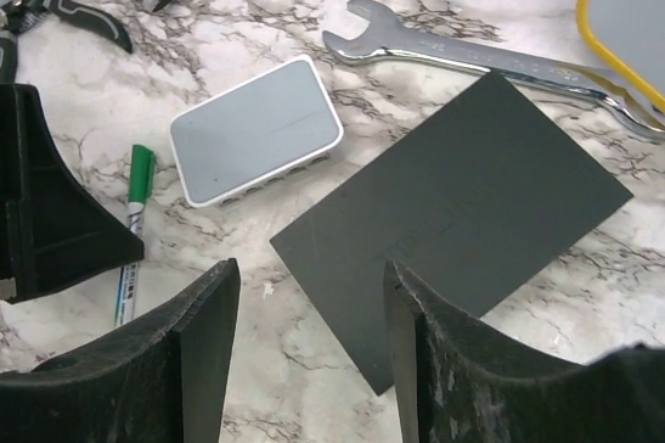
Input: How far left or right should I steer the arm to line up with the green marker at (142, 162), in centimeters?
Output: 11.8 to the left
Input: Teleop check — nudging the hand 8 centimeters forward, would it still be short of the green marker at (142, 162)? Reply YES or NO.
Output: YES
